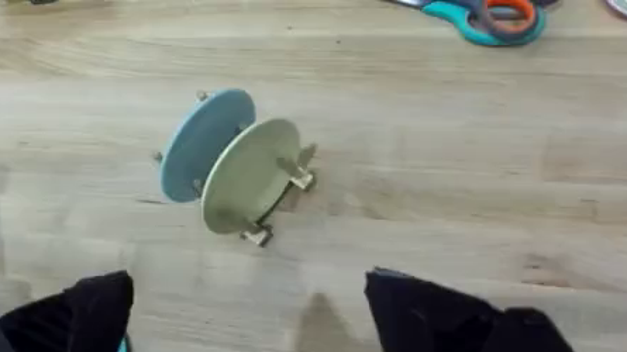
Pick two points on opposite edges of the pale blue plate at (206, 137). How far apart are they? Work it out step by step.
Actual size ≈ 10.5 cm
Edge pixels: (164, 192), (239, 90)
Apparent size = √((239 − 164)² + (192 − 90)²) = 127 px
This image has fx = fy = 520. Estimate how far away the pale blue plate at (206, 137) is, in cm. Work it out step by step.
Distance = focal length × actual size / apparent size = 520 × 10.5 / 127 = 43.0 cm
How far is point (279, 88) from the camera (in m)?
0.520
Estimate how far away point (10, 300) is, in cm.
55.5
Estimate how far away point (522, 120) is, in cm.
46.0
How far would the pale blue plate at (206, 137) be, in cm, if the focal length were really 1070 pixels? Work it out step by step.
Distance = focal length × actual size / apparent size = 1070 × 10.5 / 127 = 88.5 cm
